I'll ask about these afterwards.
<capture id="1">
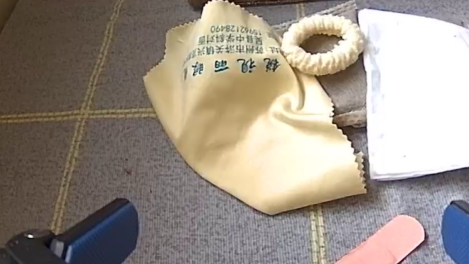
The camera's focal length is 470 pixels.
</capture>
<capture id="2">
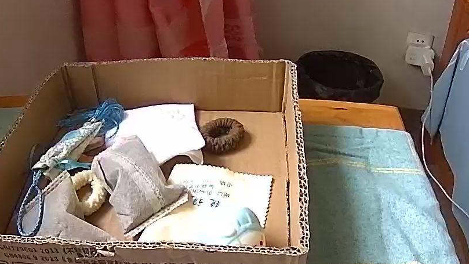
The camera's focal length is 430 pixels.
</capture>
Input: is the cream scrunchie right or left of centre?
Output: left
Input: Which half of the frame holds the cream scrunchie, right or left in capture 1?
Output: right
